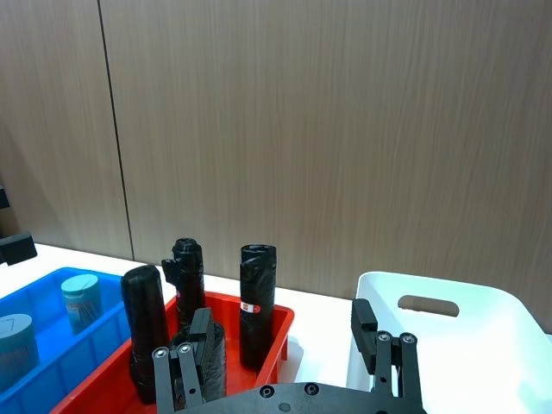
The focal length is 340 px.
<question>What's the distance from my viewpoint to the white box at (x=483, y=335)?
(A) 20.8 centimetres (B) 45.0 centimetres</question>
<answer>(B) 45.0 centimetres</answer>
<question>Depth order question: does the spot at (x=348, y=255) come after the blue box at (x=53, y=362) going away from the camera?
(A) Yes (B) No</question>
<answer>(A) Yes</answer>
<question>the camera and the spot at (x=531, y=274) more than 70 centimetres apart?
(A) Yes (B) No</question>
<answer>(B) No</answer>
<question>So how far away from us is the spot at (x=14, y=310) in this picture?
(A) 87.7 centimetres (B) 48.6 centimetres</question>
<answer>(B) 48.6 centimetres</answer>
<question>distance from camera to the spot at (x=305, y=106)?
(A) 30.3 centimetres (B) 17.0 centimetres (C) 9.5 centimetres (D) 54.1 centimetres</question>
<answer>(D) 54.1 centimetres</answer>
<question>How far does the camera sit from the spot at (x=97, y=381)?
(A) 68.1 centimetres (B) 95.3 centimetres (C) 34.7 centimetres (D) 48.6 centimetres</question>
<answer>(C) 34.7 centimetres</answer>
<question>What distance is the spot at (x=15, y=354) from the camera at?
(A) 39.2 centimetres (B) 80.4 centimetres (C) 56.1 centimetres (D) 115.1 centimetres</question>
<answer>(A) 39.2 centimetres</answer>
